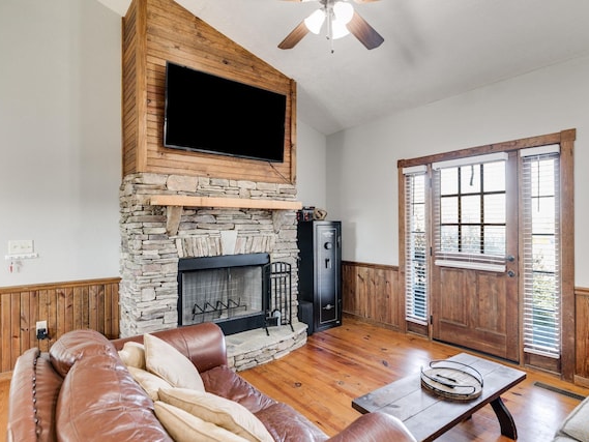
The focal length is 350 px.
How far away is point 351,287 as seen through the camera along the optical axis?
5.09 meters

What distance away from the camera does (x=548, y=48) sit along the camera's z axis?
2.95m

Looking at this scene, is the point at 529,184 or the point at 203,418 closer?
the point at 203,418

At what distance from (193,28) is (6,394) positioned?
368 centimetres

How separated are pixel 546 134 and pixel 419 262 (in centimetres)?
187

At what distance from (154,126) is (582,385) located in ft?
14.5

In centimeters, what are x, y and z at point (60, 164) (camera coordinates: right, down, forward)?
(-227, -55, 344)

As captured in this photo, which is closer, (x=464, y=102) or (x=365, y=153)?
(x=464, y=102)

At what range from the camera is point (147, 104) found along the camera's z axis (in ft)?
10.7

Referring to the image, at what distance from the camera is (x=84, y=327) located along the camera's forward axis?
11.6ft

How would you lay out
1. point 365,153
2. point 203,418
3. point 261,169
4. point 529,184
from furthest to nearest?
point 365,153 > point 261,169 > point 529,184 > point 203,418

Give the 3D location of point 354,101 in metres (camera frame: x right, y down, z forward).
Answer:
(0.76, -1.50, 4.40)

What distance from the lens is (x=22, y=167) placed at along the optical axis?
3264 millimetres

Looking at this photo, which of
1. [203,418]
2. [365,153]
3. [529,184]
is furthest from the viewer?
[365,153]

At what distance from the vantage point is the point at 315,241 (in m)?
4.50

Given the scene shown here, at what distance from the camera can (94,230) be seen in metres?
3.62

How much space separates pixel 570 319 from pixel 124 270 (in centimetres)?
422

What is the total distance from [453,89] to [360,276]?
264cm

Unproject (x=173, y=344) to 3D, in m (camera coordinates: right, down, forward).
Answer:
(-0.74, 0.76, 2.17)

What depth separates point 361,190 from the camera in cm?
492

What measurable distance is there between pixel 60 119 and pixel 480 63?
4.09 m

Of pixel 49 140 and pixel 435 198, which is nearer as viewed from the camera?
pixel 49 140

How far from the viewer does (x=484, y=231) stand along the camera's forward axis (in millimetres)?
3632
